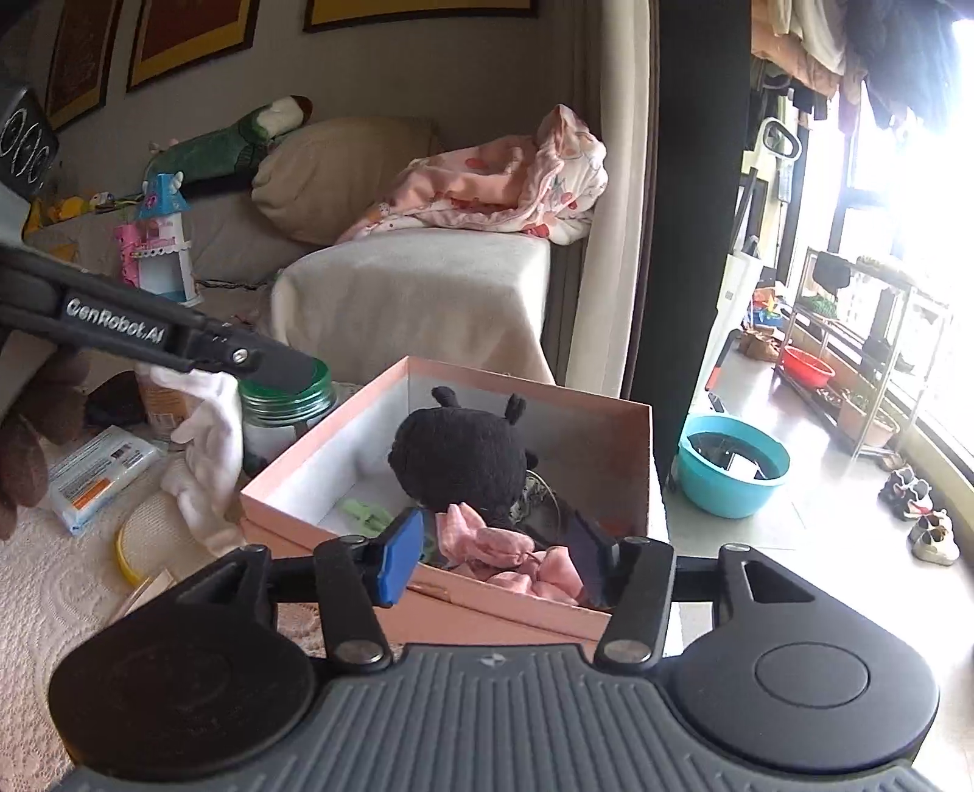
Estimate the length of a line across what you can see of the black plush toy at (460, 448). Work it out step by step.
True size ≈ 8.9 cm
Edges: (396, 432), (532, 467)
Size in pixels = √((532 − 396)² + (467 − 432)²) = 140 px
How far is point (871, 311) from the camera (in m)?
1.74
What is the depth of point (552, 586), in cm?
18.7
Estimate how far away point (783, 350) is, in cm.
217.7
